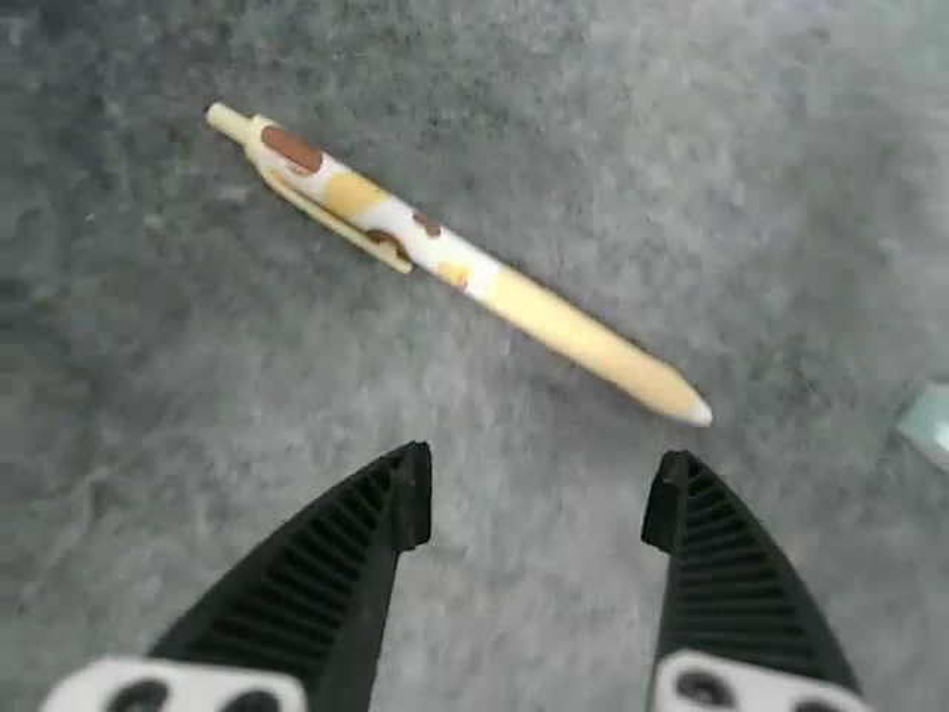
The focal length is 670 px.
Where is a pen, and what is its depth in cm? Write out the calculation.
Position in the image: (445, 260)
Edge pixels: (205, 115), (707, 425)
Apparent size = sqrt((707 - 205)^2 + (425 - 115)^2) = 590 px
Actual size: about 15.6 cm
Distance = focal length * actual size / apparent size = 670 * 15.6 / 590 = 17.7 cm
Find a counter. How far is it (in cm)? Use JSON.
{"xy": [771, 134], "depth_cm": 18.5}
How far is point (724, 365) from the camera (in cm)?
18.6
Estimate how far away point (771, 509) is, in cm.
18.8
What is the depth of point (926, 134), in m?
0.19
